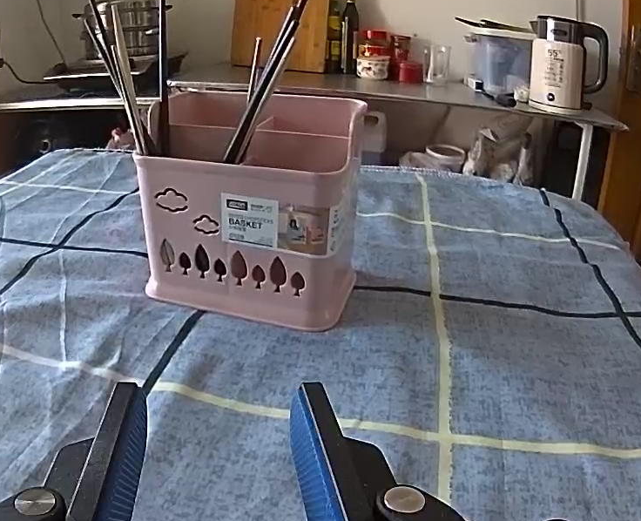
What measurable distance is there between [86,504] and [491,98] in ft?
4.724

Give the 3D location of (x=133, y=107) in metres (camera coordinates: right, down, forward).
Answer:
(-0.124, -0.105, 0.339)

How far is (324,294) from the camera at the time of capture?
0.357 metres

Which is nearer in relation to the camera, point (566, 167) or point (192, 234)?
point (192, 234)

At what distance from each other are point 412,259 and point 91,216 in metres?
0.313

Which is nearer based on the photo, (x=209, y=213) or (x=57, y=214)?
(x=209, y=213)

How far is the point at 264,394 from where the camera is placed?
297 mm

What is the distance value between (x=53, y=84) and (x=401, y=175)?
1.299 m

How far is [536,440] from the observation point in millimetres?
266

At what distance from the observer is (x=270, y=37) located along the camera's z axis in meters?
1.587

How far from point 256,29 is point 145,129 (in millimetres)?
1390

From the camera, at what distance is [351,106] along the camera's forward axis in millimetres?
380

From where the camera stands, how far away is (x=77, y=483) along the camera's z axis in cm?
7.7

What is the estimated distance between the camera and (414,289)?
1.357 feet

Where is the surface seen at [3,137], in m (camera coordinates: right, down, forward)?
(-0.993, -0.403, 1.458)

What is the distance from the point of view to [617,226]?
4.604 ft

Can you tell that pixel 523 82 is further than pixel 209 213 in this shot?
Yes

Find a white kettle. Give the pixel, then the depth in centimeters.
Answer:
(562, 64), 115.8 centimeters
